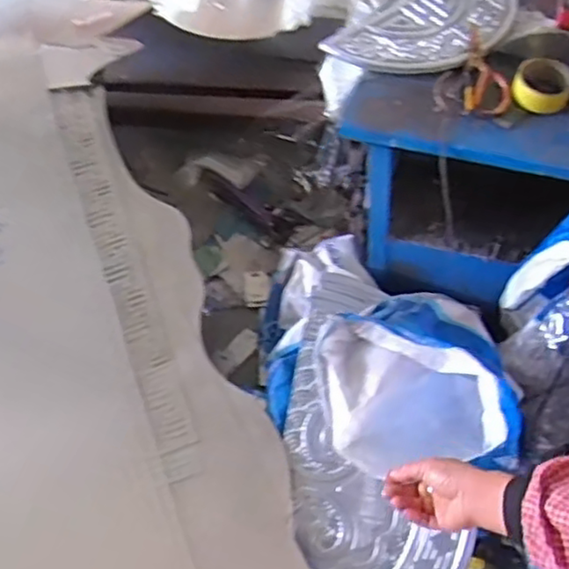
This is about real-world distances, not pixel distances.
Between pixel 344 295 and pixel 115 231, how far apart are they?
0.545 metres

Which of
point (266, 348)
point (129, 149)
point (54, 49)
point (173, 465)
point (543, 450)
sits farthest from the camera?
point (129, 149)

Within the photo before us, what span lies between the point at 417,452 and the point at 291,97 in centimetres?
111.4

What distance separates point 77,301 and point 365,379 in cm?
66.8

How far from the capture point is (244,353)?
157.3 centimetres

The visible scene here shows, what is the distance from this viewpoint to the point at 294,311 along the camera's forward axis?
146.8cm

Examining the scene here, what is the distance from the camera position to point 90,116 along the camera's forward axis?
5.367 ft

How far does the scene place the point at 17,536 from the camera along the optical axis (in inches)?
47.64

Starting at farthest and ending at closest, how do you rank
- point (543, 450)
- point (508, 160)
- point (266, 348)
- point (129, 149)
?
point (129, 149)
point (266, 348)
point (543, 450)
point (508, 160)

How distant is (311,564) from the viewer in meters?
1.222

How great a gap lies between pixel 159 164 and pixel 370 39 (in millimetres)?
859

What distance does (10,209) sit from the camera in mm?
1495

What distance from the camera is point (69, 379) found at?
53.66 inches

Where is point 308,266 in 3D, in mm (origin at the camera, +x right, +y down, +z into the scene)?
(51, -38, 1438)

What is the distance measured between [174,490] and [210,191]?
85.2 centimetres

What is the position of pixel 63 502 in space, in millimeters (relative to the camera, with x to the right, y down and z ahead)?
(-408, 404, 1253)

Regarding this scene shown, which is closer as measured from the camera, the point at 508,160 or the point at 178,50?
the point at 508,160

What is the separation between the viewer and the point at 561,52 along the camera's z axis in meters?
1.050

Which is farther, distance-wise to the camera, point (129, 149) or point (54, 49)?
point (129, 149)

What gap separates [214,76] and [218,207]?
1.305 ft

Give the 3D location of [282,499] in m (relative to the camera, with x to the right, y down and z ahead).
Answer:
(-0.003, 0.409, 1.273)

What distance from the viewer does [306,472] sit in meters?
1.279

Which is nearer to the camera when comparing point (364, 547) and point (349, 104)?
point (349, 104)
